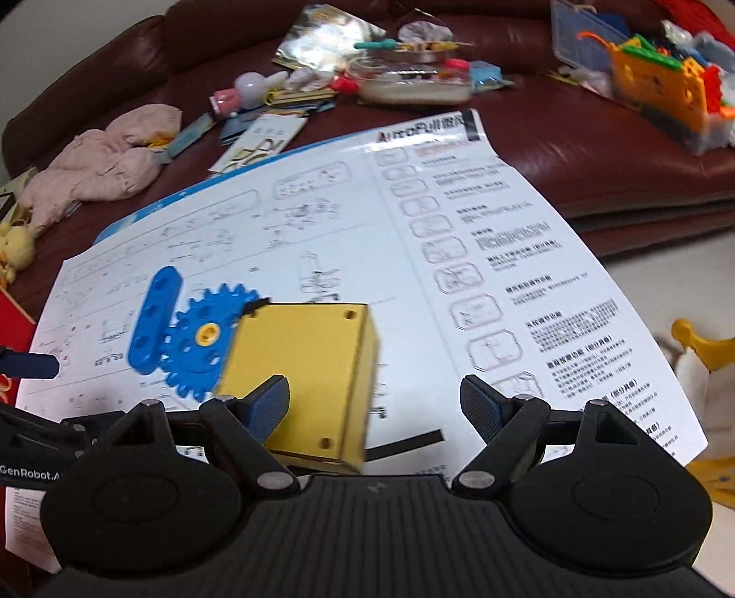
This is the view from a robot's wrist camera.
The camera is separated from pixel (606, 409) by 7.7 cm.
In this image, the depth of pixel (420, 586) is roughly 3.3 cm.
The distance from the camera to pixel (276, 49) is 75.7 cm.
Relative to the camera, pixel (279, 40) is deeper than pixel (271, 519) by 71.3 cm.
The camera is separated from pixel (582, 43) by 70.7 cm.
